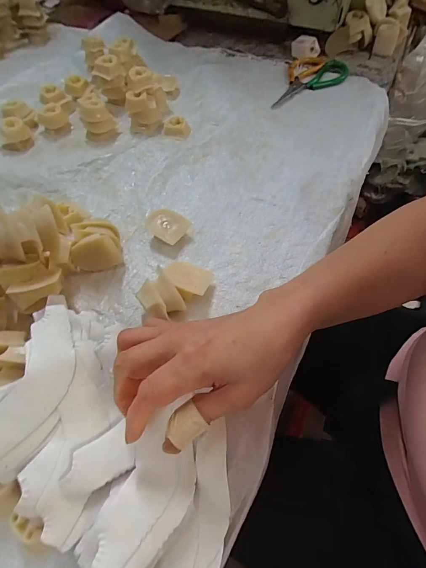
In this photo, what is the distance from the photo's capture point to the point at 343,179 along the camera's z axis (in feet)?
1.41

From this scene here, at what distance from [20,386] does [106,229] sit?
0.568 feet

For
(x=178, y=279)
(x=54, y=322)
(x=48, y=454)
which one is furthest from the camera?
(x=178, y=279)

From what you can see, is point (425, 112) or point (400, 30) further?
point (425, 112)

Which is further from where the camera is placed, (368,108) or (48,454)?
(368,108)

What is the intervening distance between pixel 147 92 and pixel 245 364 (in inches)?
18.21

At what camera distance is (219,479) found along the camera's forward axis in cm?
21.7

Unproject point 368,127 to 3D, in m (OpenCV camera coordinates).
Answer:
(0.240, -0.242, 0.500)

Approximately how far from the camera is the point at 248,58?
62.4cm

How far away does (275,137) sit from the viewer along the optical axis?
481 mm

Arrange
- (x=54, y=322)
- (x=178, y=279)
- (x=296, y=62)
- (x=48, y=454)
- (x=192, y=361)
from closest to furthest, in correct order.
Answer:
(x=192, y=361) → (x=48, y=454) → (x=54, y=322) → (x=178, y=279) → (x=296, y=62)

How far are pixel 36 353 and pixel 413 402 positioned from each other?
307 mm

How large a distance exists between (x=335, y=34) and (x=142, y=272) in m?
0.64

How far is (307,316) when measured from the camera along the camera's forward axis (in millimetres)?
220

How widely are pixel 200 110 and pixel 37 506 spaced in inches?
21.26

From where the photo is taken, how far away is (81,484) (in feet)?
0.70

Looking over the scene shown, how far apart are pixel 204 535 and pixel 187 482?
33mm

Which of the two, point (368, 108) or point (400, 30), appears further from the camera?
point (400, 30)

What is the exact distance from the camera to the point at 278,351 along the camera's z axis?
20.5cm

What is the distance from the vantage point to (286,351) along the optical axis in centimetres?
21.1

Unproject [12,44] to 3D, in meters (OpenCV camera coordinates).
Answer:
(-0.427, -0.510, 0.687)

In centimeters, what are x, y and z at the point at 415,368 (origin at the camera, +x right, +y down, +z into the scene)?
(18.5, 7.7, 29.5)

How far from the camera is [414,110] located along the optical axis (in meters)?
1.02
